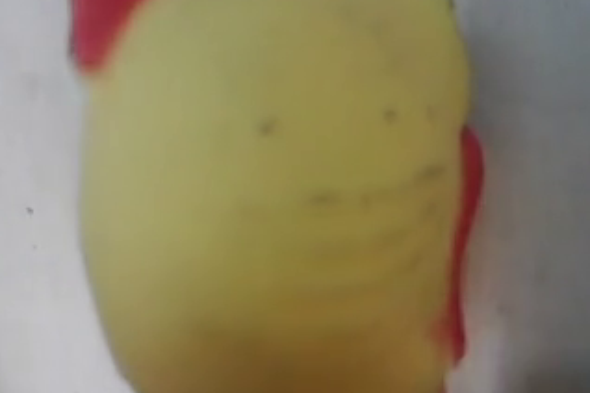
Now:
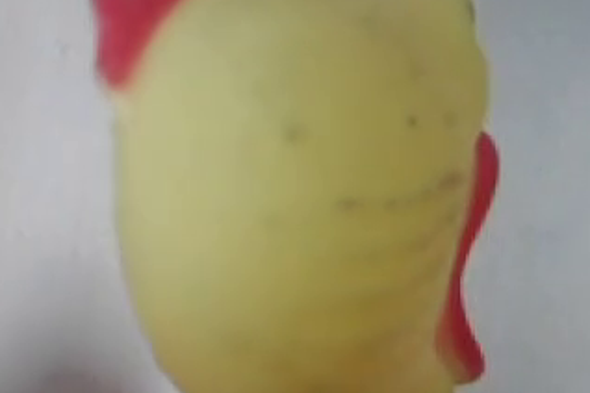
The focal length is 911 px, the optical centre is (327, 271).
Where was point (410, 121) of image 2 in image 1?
moved
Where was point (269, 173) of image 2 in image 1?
moved
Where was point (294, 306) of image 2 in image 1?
moved
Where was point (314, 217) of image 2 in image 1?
moved
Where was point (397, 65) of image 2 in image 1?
moved
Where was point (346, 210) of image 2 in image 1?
moved
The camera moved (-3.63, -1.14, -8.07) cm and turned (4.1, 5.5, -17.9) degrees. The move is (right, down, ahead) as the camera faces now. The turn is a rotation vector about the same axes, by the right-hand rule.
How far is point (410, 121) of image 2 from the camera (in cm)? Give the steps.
Same point in image 1: it moved, so can't triangulate
Depth ≈ 8.8 cm
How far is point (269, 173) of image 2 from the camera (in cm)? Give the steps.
Same point in image 1: it moved, so can't triangulate
Depth ≈ 8.4 cm
